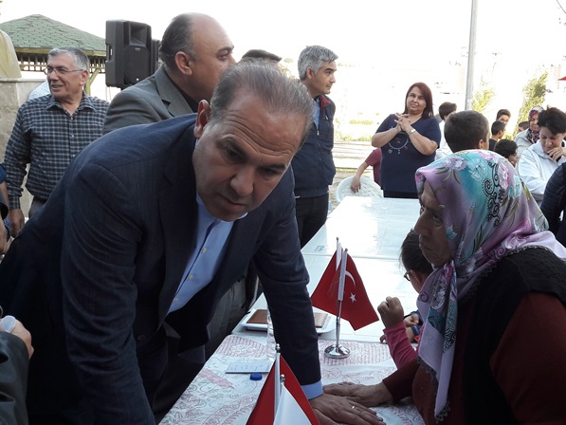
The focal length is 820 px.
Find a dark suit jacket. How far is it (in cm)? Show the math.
Position in the image: (136, 281)
Edge pixels: (39, 412), (286, 173)
Size in pixels = sqrt((286 - 39)**2 + (412 - 173)**2) = 344 px
True size ~ 64.5 cm
Distance = focal length * true size / size in pixels = 820 * 64.5 / 344 = 153.8 cm
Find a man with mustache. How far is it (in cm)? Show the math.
Position in the image: (315, 144)
Edge pixels: (303, 245), (320, 47)
Size in pixels = sqrt((320 - 303)**2 + (245 - 47)**2) = 199 px
True size ~ 96.9 cm
Distance = focal length * true size / size in pixels = 820 * 96.9 / 199 = 399.3 cm
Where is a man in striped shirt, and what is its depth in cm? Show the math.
Position in the image: (51, 132)
Edge pixels: (11, 232), (83, 54)
Size in pixels = sqrt((83 - 11)**2 + (232 - 54)**2) = 192 px
True size ~ 86.5 cm
Distance = focal length * true size / size in pixels = 820 * 86.5 / 192 = 369.4 cm
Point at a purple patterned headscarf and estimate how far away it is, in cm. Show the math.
Position in the image: (474, 245)
Edge pixels: (436, 417), (499, 156)
Size in pixels = sqrt((499 - 436)**2 + (417 - 156)**2) = 268 px
True size ~ 53.6 cm
Distance = focal length * true size / size in pixels = 820 * 53.6 / 268 = 164.0 cm
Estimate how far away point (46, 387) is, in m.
1.720
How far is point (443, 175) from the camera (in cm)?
166.6
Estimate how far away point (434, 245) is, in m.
1.695
